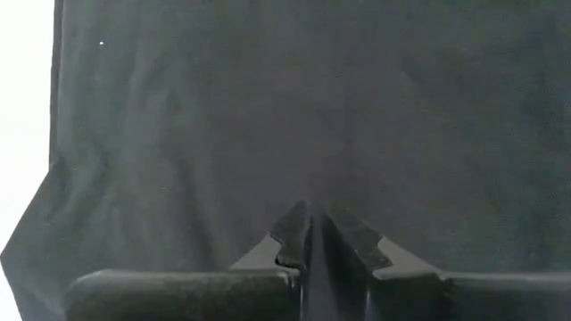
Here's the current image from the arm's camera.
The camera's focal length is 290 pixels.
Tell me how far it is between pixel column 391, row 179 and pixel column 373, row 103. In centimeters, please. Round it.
Roughly 3 centimeters.
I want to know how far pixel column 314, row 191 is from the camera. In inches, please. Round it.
I'd estimate 5 inches.
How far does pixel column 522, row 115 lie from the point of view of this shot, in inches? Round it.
It's 5 inches away.
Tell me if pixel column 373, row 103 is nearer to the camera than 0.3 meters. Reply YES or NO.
YES
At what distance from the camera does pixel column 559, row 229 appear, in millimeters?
Estimated at 110 millimeters.
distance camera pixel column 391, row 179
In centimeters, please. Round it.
12 centimeters, roughly.
